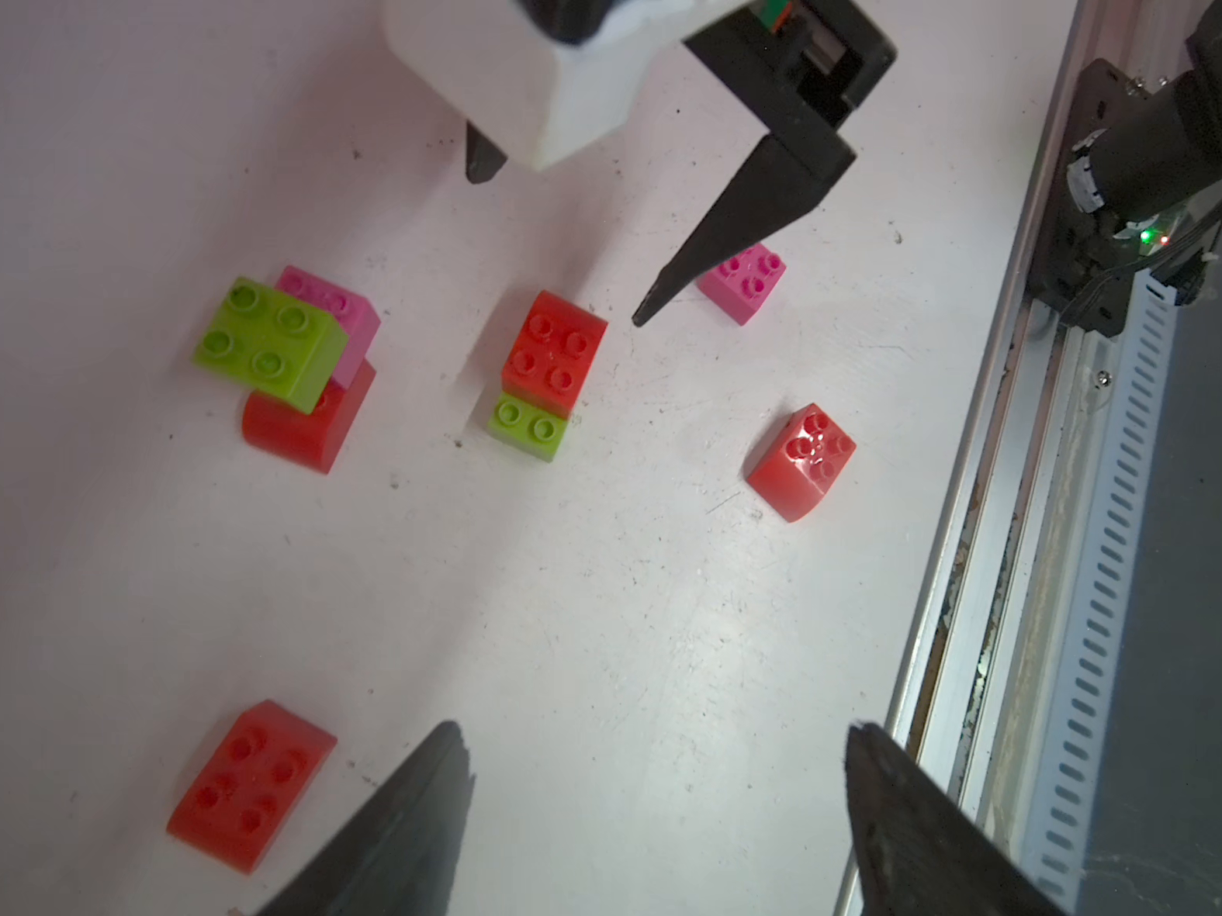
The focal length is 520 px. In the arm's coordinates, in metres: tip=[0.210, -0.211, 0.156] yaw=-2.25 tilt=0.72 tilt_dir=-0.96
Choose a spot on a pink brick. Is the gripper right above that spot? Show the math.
Pink brick: at (357, 318)
Spot straight below the gripper: (574, 652)
Error right in the image: about -0.091 m
Error up in the image: about 0.121 m
Image right, in the arm's axes = (cos(yaw), sin(yaw)) = (cos(-2.25), sin(-2.25)) = (-0.628, -0.778)
Image up, in the arm's axes = (-sin(yaw), cos(yaw)) = (0.778, -0.628)
Move = error right * image right + error up * image up = -0.091 * (-0.628, -0.778) + 0.121 * (0.778, -0.628) = (0.151, -0.005) m
New position = tip + move = (0.210, -0.211) + (0.151, -0.005) = (0.361, -0.216) m
Length of the move = sqrt(0.151^2 + (-0.005)^2) = 0.151 m
Lined up (within 0.02 m)? 0.151 >= 0.02, so no
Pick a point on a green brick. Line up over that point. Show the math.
Green brick: at (274, 343)
Spot straight below the gripper: (574, 652)
Error right in the image: about -0.109 m
Error up in the image: about 0.101 m
Image right, in the arm's axes = (cos(yaw), sin(yaw)) = (cos(-2.25), sin(-2.25)) = (-0.628, -0.778)
Image up, in the arm's axes = (-sin(yaw), cos(yaw)) = (0.778, -0.628)
Move = error right * image right + error up * image up = -0.109 * (-0.628, -0.778) + 0.101 * (0.778, -0.628) = (0.147, 0.021) m
New position = tip + move = (0.210, -0.211) + (0.147, 0.021) = (0.357, -0.190) m
Length of the move = sqrt(0.147^2 + 0.021^2) = 0.148 m
Lined up before moving (within 0.02 m)? 0.148 >= 0.02, so no
